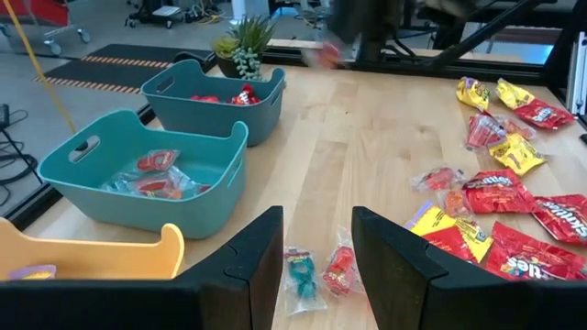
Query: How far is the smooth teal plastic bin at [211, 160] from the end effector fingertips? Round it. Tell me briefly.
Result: Something like 13 inches.
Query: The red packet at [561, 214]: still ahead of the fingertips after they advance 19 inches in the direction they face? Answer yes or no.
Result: no
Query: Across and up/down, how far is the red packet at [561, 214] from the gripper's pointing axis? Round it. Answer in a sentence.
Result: It's 11 inches to the right and 4 inches down in the gripper's frame.
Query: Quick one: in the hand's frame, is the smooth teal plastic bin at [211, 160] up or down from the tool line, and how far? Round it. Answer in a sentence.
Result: You'd move 3 inches down.
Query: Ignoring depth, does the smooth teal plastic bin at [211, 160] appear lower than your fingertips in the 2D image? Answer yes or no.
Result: No.
